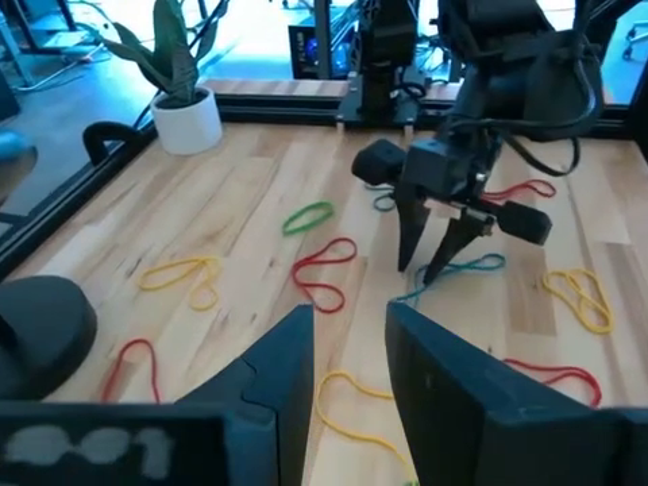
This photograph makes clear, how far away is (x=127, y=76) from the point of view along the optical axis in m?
3.55

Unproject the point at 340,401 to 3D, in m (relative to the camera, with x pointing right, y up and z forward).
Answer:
(0.013, -0.129, 0.355)

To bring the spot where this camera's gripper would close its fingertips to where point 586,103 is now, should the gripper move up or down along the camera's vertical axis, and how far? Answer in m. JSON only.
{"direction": "up", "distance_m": 0.123}

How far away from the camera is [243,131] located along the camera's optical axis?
73.3cm

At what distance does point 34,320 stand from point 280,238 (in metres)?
0.26

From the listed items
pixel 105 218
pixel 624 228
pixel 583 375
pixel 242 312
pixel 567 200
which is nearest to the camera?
pixel 583 375

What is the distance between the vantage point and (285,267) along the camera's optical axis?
0.48 m

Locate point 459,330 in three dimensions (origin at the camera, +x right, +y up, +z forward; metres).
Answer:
(0.123, -0.079, 0.400)

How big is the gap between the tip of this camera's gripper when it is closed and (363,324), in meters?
0.31

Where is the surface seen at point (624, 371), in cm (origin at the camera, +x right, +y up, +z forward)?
(24.5, -10.5, 35.7)

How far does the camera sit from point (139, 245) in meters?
0.53

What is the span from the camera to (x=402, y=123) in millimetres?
675

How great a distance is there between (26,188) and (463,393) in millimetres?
2812

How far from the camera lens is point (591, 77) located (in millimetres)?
329

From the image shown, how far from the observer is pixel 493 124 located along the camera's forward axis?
0.37 meters

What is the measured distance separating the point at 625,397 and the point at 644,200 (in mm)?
289

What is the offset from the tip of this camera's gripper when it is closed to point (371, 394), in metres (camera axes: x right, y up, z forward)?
(0.032, -0.104, 0.248)

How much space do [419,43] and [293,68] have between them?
2230 millimetres

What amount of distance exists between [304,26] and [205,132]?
216.1 cm

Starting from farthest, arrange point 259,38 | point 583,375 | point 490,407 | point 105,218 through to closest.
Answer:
point 259,38 → point 105,218 → point 583,375 → point 490,407

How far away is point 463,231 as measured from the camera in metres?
0.41

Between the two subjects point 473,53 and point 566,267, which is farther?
point 566,267

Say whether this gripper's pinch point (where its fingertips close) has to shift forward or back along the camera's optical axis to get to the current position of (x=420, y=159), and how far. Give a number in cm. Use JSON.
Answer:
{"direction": "forward", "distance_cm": 26.6}

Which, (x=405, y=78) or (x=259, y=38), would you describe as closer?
(x=405, y=78)

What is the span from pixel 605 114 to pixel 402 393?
707 millimetres

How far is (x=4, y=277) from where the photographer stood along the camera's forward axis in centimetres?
49.4

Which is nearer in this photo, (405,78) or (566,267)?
(566,267)
